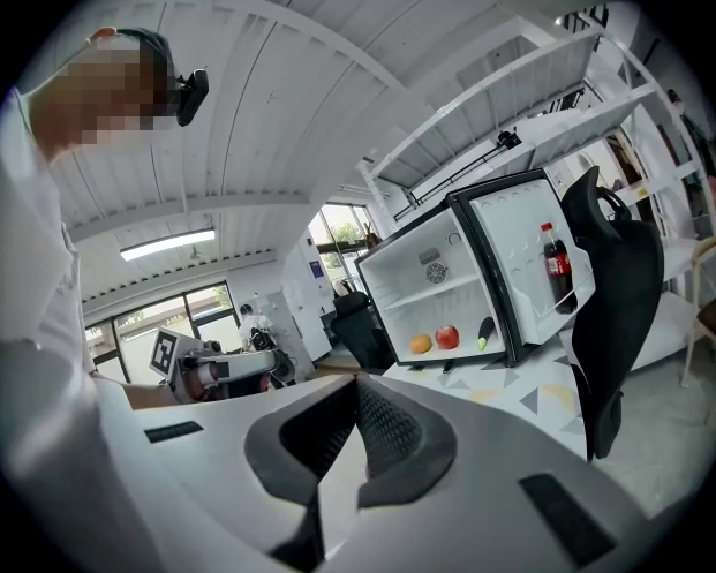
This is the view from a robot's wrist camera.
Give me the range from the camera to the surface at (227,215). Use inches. 81.3
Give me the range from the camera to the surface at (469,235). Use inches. 14.1
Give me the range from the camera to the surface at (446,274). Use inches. 25.1
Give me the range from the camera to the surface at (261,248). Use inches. 137.6
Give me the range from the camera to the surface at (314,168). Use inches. 80.5
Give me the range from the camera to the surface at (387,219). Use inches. 43.9
